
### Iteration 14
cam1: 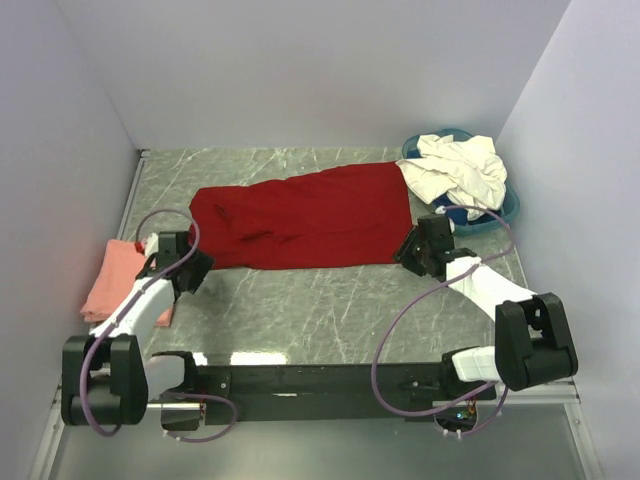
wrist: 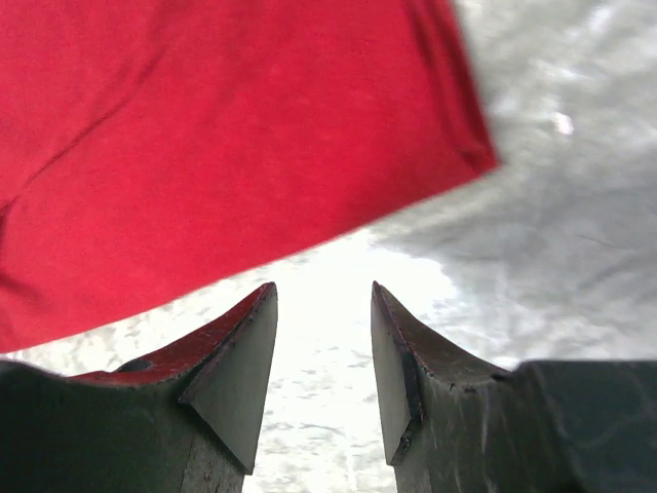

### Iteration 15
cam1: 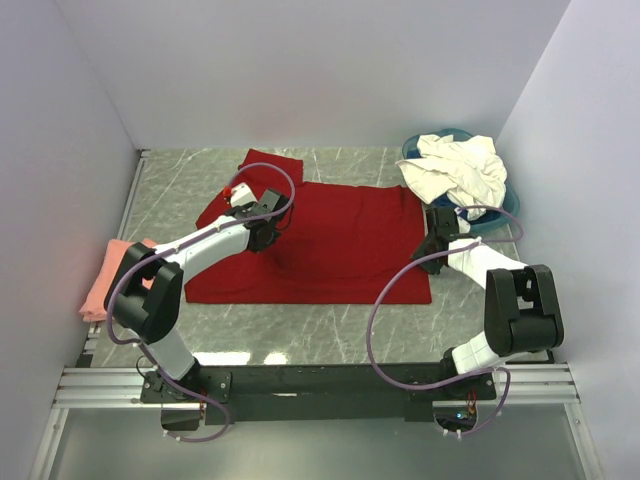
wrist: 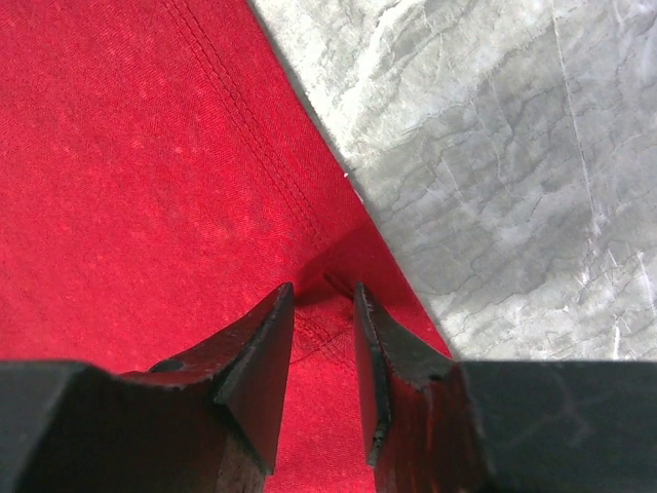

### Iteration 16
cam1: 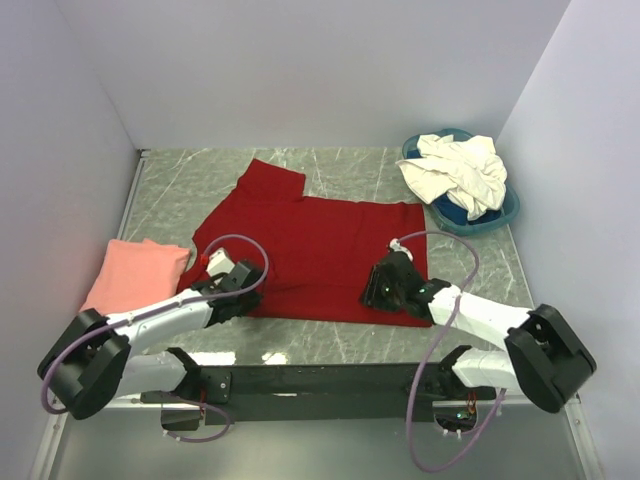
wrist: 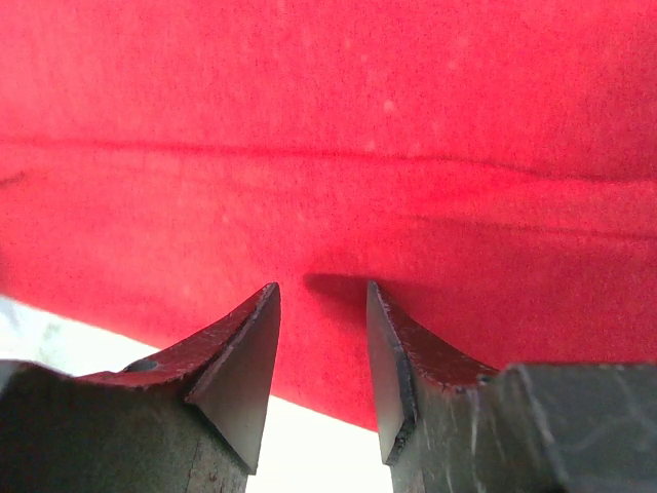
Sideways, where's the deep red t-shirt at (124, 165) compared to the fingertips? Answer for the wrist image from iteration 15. 7.7 centimetres to the left
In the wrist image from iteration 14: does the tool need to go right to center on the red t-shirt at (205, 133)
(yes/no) no
